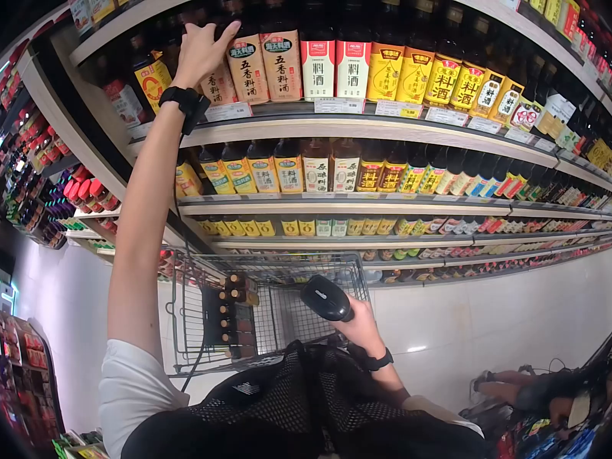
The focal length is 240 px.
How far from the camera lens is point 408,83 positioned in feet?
1.134

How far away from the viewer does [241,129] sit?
43.9 cm

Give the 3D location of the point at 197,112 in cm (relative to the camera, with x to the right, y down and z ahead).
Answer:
(-17.3, -18.4, 31.1)

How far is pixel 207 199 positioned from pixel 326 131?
456 millimetres

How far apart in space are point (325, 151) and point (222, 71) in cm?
29.8

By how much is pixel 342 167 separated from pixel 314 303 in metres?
0.333

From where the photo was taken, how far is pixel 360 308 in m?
0.428

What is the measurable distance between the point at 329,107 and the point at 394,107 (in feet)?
0.414

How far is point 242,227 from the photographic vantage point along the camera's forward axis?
2.917ft

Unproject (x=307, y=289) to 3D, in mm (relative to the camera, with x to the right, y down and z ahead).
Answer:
(4, 115, 439)

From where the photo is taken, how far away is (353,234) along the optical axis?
2.998 ft

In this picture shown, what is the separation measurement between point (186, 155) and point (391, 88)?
54.3 centimetres

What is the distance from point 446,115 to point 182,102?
472 mm

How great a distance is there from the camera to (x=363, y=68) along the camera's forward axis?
329 mm

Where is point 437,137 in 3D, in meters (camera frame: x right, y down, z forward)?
(0.267, -0.186, 0.398)

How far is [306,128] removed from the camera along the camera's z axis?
424 millimetres

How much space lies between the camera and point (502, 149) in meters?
0.380

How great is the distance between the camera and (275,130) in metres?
0.434
